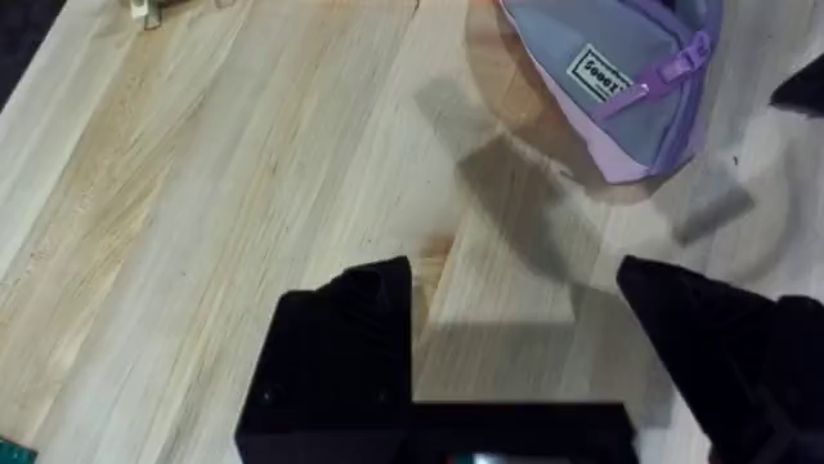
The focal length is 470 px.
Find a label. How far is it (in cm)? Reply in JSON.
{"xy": [596, 75], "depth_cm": 27.8}
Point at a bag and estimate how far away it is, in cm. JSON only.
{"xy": [619, 52], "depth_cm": 26.3}
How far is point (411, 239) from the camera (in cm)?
32.5
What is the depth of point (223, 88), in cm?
37.8
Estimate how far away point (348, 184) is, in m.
0.341
